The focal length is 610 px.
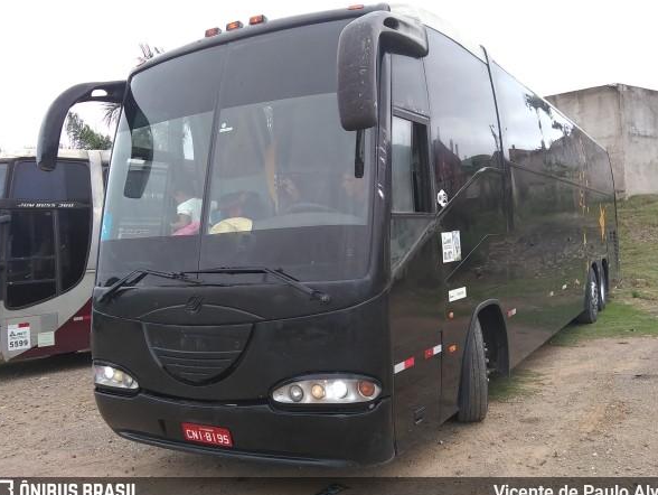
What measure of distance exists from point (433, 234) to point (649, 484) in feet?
7.18

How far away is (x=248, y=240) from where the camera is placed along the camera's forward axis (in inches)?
148

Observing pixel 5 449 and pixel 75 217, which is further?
pixel 75 217

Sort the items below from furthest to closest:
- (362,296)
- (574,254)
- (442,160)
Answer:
(574,254) → (442,160) → (362,296)

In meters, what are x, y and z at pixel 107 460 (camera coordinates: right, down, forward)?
(-1.80, 1.74, 5.00)

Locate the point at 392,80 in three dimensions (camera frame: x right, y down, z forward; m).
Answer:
(0.41, -1.09, 3.96)

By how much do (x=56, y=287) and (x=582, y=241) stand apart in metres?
8.13

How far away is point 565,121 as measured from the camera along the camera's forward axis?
9.76 m

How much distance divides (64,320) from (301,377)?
6.67m

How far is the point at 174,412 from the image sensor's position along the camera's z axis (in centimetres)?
387

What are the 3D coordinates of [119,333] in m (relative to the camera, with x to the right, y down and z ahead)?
(-1.40, 0.57, 4.08)

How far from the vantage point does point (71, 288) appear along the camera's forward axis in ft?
30.0

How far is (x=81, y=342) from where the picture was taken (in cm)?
921

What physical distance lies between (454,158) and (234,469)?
9.65ft

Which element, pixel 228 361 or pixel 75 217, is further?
pixel 75 217

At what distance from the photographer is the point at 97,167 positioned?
9689 millimetres

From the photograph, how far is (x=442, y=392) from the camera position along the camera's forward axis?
174 inches

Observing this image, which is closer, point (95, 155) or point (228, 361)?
point (228, 361)

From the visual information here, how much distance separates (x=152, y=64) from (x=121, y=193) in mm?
1041

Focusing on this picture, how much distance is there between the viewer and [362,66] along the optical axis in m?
3.24

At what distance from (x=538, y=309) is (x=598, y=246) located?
5143mm

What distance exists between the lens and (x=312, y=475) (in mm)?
4381

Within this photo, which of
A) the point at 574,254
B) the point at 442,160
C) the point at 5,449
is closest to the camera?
the point at 442,160
